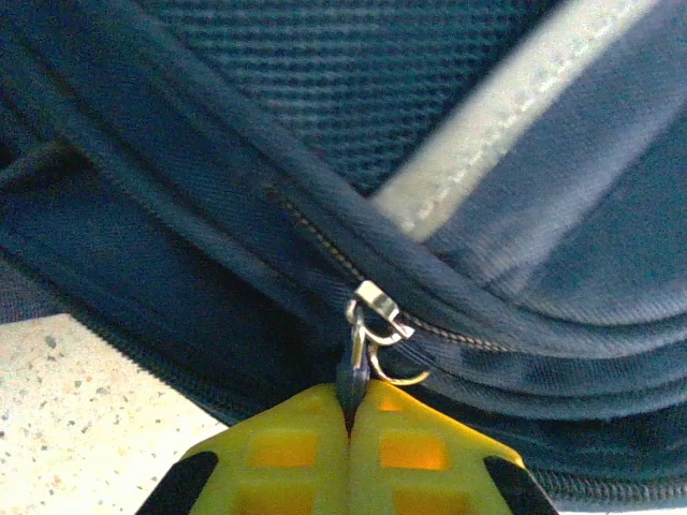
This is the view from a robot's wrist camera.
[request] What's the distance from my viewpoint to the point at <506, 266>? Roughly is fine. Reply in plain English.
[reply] From the lens, the point at <506, 266> is about 0.08 metres away.
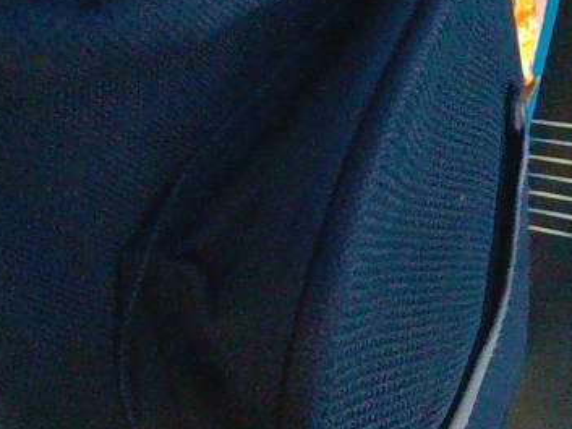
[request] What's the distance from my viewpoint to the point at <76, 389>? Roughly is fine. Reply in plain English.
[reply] From the lens, the point at <76, 389> is about 0.10 metres away.
